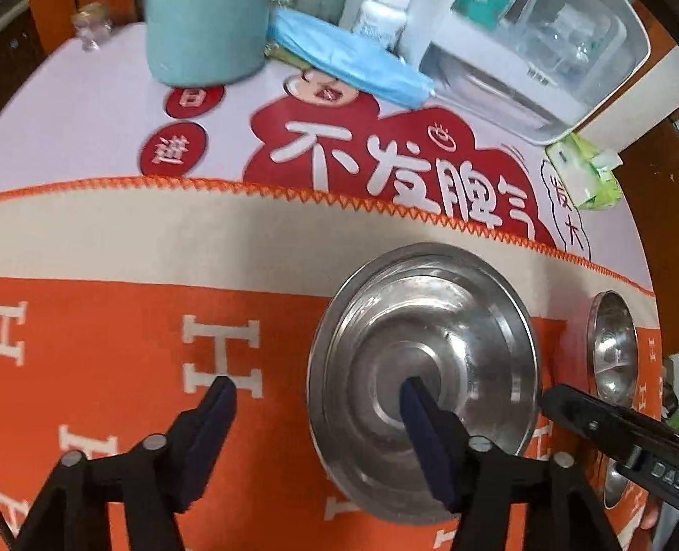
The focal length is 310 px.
Question: Of point (331, 131) and point (566, 389), which one is farther from the camera?
Answer: Point (331, 131)

Question: What distance is point (153, 317) from the camera at? Report lengths in meters.
Answer: Around 0.158 meters

Question: What's the length of the vector from point (179, 300) to point (566, 389)? Report lengths in meters.
Answer: Around 0.235 meters

Question: Is it the case that point (382, 146) lies farther from the camera than point (472, 281)? (yes/no)
Answer: Yes

Question: Checking: how far is point (179, 300) from my camera right now? Report lengths in meters.
Answer: Around 0.166 meters

Question: need distance point (397, 495) to point (382, 146)
Report lengths in meters.
Answer: Around 0.259 meters

Question: What's the camera depth reading for point (397, 495)? Report lengths in meters.
Answer: Around 0.125 meters

